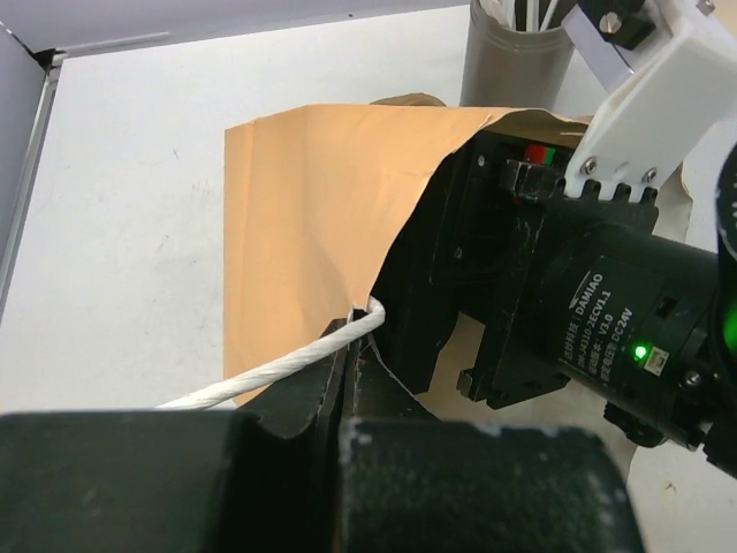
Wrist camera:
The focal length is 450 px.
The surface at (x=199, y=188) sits 547 mm from the camera.
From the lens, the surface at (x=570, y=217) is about 147 mm away.
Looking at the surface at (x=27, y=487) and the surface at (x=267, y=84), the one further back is the surface at (x=267, y=84).
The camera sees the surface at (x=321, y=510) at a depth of 65 mm.
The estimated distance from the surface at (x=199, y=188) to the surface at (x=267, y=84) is 168 mm.
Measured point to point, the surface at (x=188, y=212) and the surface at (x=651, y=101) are 500 mm apart.
